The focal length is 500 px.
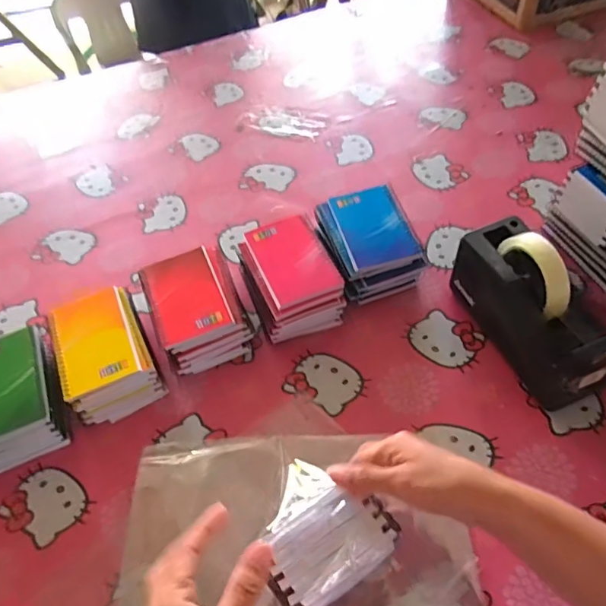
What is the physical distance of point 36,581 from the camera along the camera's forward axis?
1.497 ft

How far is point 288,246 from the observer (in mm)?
616

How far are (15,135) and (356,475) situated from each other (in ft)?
3.026

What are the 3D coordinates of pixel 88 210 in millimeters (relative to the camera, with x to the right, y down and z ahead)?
(-328, -138, 794)

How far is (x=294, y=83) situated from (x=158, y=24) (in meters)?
1.001

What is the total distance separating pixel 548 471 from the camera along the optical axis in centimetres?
48.1

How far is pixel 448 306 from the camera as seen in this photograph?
2.035ft

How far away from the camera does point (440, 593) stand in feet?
1.379

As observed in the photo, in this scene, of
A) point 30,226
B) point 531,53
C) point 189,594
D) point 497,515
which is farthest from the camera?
point 531,53

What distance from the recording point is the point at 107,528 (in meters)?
0.484

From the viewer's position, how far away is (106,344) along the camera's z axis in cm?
55.3

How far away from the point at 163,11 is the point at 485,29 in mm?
1115

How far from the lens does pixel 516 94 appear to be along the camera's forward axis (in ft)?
2.919

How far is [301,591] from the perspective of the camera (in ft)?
1.046

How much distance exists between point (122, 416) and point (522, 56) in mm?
963

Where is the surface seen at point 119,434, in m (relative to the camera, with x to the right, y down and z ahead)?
(-0.202, 0.147, 0.547)

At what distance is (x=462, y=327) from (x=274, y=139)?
47.3cm

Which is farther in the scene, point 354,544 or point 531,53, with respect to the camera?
point 531,53

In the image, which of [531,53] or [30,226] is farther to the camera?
[531,53]

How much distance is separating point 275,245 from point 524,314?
0.972 feet

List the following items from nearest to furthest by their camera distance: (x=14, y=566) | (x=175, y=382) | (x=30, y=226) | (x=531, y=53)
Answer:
(x=14, y=566) < (x=175, y=382) < (x=30, y=226) < (x=531, y=53)

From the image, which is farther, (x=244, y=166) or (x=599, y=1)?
(x=599, y=1)

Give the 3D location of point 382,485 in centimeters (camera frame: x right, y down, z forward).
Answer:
(5.7, 13.0, 34.3)
